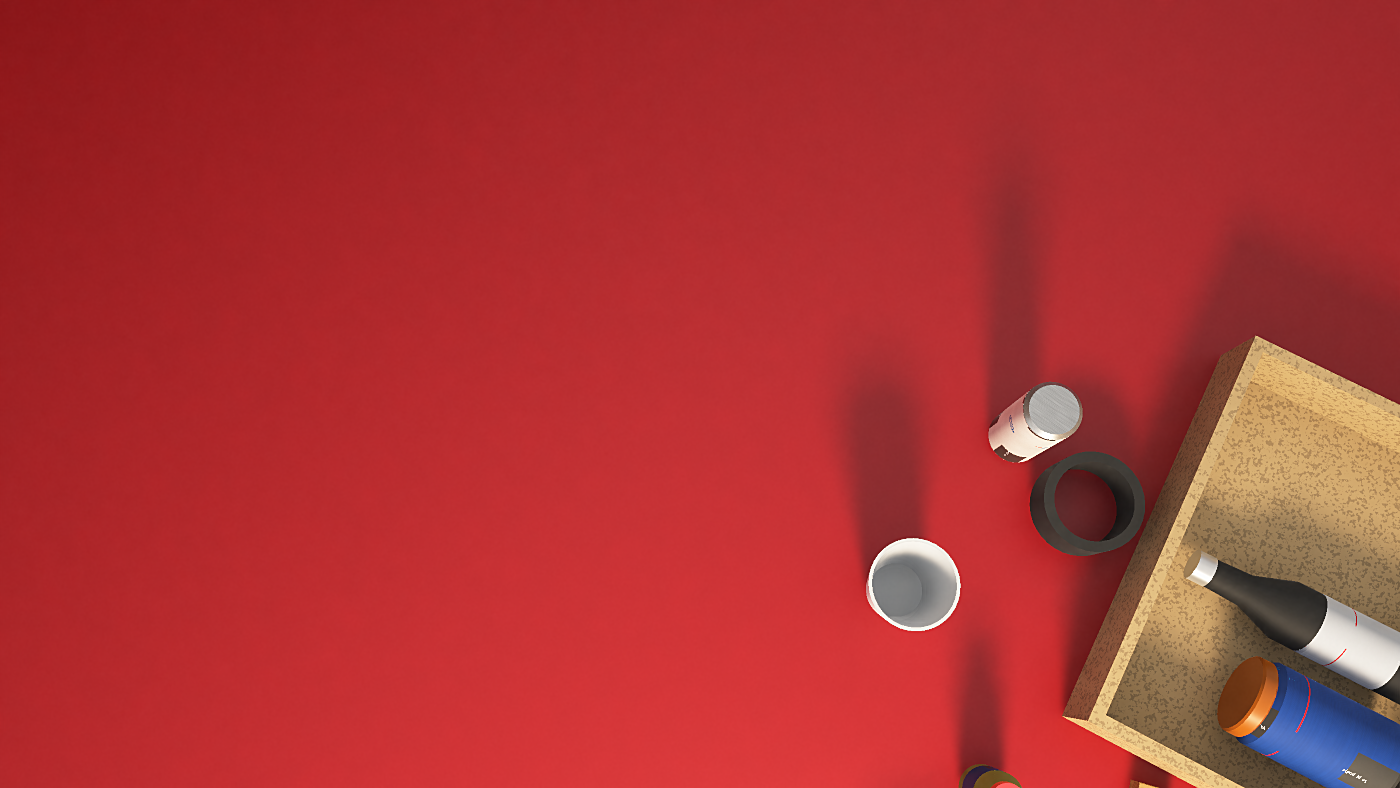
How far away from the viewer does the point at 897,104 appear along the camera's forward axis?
1.226 metres

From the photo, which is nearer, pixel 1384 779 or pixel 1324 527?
pixel 1384 779

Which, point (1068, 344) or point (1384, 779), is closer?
point (1384, 779)

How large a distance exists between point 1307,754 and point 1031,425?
0.378 meters

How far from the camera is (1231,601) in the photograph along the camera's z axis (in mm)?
1079

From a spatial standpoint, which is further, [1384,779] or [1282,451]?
[1282,451]

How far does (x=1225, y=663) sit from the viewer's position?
1096 mm

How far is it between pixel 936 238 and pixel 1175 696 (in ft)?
1.658

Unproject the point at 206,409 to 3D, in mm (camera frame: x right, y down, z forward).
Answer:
(-497, 16, 1153)

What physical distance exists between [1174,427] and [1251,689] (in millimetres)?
261

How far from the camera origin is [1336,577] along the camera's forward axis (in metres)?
1.114

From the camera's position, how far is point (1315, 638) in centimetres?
104.8

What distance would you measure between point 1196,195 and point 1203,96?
0.115 m

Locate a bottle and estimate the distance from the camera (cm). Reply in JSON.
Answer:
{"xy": [1308, 623], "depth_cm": 104.7}

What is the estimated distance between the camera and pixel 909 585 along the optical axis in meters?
1.111

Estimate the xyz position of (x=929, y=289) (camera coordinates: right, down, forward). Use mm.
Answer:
(237, -108, 1181)

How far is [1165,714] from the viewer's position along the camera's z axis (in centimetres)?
108.6

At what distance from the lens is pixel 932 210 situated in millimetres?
1199
